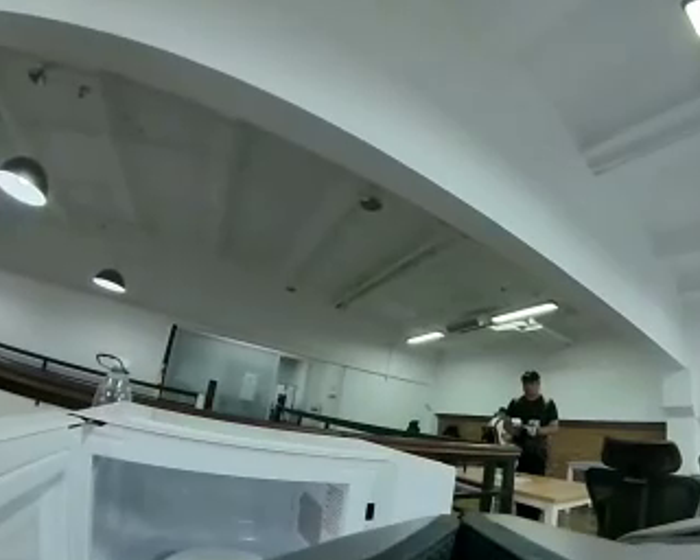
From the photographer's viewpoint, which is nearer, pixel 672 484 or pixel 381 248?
pixel 672 484

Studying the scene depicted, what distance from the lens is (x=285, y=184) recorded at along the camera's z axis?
3479mm

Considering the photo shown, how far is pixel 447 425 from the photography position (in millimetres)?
5081

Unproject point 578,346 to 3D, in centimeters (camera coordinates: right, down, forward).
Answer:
(350.7, 95.0, 422.9)

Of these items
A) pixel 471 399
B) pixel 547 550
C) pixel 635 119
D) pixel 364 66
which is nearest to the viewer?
pixel 547 550

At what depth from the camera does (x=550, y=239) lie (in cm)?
184.3

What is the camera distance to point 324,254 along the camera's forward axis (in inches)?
177.74

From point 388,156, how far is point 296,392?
185.50 inches

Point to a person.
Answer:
[530,418]

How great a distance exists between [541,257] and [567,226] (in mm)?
493

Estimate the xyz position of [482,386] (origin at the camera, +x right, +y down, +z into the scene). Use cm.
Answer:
(224.3, 182.3, 518.0)

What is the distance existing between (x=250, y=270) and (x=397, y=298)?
90.48 inches

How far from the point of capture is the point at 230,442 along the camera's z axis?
31.6 centimetres

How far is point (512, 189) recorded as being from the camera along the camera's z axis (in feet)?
5.979

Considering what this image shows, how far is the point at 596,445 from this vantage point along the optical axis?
3.342 m

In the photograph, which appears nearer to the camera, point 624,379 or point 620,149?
point 620,149

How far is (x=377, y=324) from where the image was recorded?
5.767 m

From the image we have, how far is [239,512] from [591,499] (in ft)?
4.874
